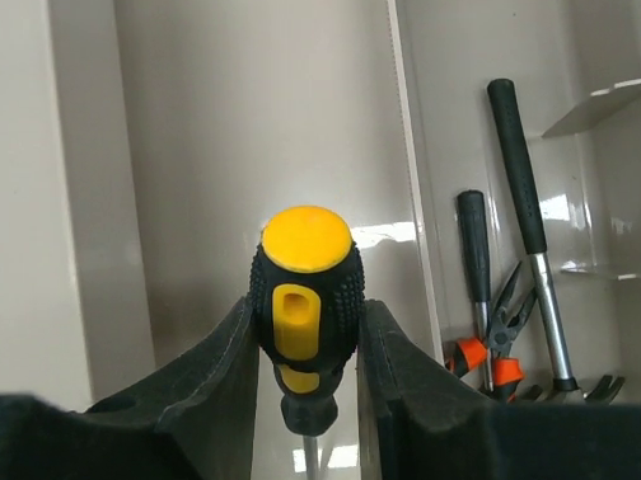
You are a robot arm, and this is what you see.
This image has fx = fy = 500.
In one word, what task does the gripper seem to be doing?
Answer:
Sorting
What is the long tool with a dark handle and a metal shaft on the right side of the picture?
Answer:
It is a hammer.
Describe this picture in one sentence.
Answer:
A dark gripper holds a yellow-and-black screwdriver over a pale, divided container, with a hammer, pliers and another dark-handled tool lying in the section on the right.
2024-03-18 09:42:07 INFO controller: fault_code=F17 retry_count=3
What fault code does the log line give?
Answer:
Fault code F17
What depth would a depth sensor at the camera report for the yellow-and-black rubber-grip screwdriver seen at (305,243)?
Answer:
11.3cm.
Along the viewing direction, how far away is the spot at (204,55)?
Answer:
27.5cm.
